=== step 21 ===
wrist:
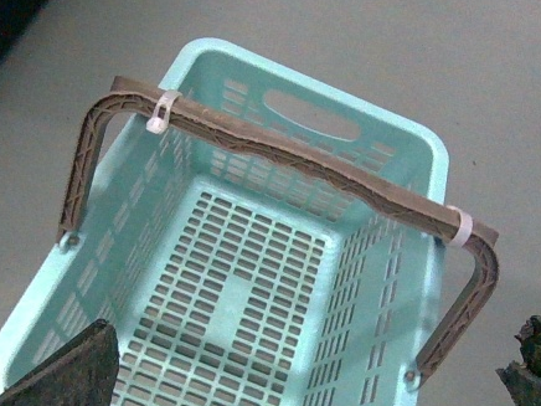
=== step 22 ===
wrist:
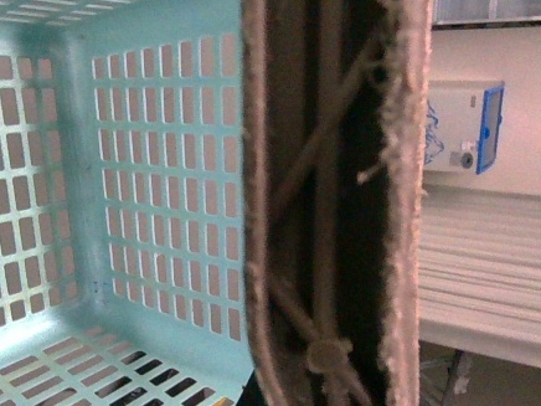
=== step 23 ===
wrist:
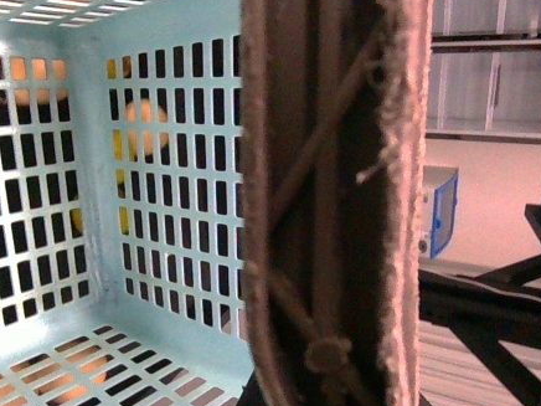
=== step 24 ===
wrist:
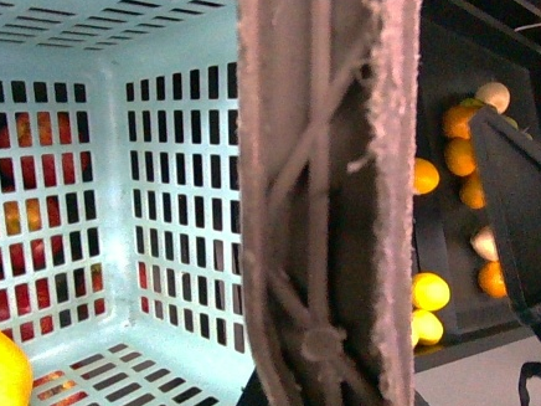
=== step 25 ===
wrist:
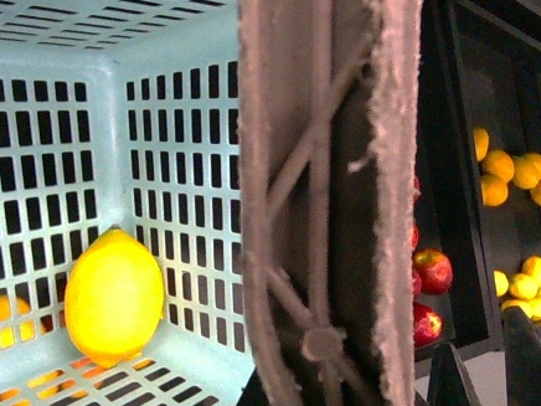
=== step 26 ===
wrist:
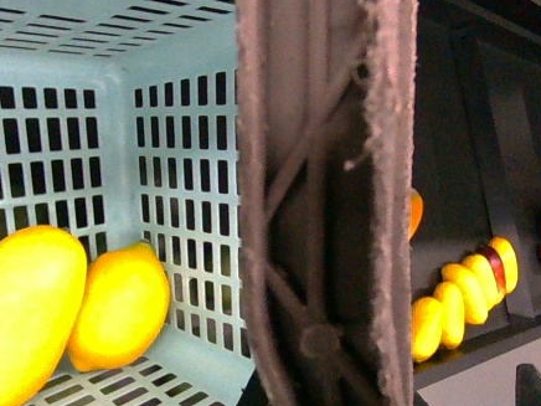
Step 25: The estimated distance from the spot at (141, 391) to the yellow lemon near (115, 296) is six centimetres.
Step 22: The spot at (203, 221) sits thirty centimetres from the camera.
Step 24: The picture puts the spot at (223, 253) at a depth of thirty-three centimetres.
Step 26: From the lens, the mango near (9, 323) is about twenty-six centimetres away.
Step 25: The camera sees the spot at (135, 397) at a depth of thirty centimetres.
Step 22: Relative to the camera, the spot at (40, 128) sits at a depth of thirty-two centimetres.
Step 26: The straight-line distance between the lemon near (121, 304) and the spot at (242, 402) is twenty-five centimetres.
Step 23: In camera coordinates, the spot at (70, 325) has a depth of thirty-five centimetres.
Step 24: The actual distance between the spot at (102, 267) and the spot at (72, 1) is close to twenty centimetres.
